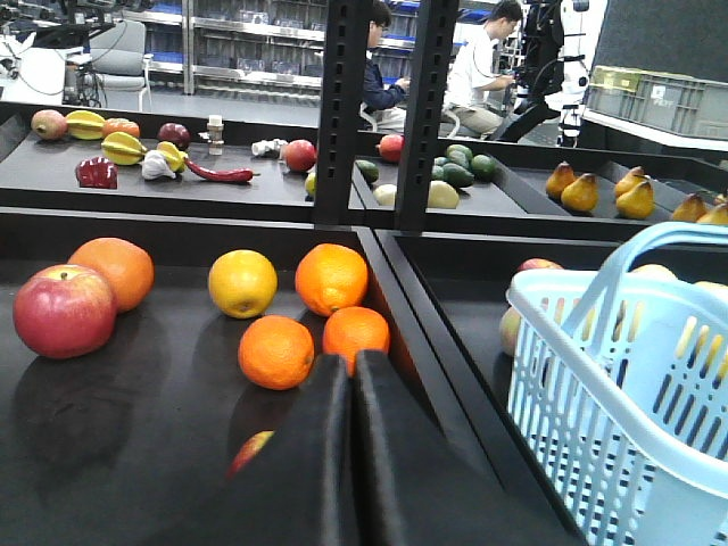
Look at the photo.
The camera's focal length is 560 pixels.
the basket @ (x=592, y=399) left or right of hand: Right
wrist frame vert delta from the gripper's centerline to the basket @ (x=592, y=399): Down 178 millimeters
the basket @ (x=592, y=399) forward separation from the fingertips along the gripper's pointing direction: 234 millimeters
